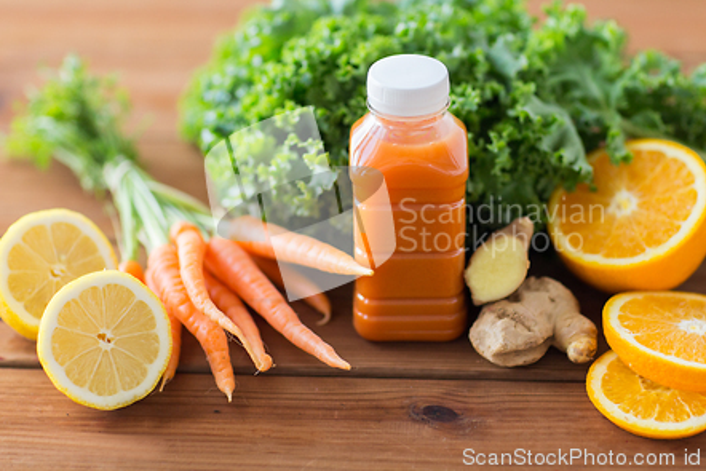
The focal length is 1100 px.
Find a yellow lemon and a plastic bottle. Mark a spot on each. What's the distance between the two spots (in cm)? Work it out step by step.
Yellow lemon: pixel (104, 340), depth: about 53.7 cm
Plastic bottle: pixel (414, 205), depth: about 54.4 cm
Difference in the image plane: about 16.5 cm
Depth difference = 54.4 - 53.7 = 0.7 cm
Total distance = sqrt(difference in the image plane^2 + depth difference^2) = sqrt(16.5^2 + 0.7^2) = 16.5 cm
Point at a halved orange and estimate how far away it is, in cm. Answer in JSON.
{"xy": [638, 219], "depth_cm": 59.6}
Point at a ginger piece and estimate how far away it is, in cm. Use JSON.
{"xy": [534, 326], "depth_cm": 56.5}
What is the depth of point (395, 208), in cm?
54.5
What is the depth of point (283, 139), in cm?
60.6
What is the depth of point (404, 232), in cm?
55.1
